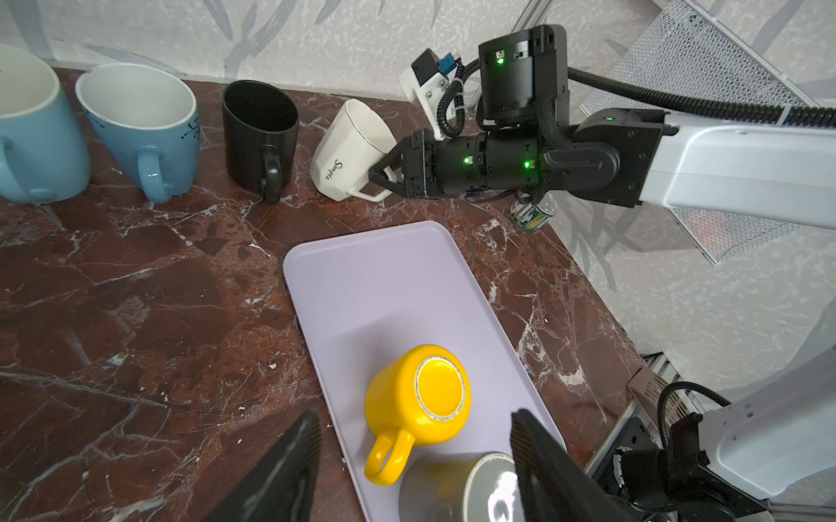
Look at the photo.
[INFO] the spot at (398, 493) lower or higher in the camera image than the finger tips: lower
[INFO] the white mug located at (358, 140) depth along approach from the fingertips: 31.4 centimeters
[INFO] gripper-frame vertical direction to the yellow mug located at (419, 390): down
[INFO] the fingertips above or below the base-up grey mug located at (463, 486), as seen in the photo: above
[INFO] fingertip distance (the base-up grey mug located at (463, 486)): 17.3 centimeters
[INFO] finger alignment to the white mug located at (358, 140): 6.5 centimeters left / 5.0 centimeters up
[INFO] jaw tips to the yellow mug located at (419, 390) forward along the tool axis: 12.0 centimeters
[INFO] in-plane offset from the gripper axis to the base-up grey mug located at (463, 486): 3.7 centimeters right / 15.6 centimeters down
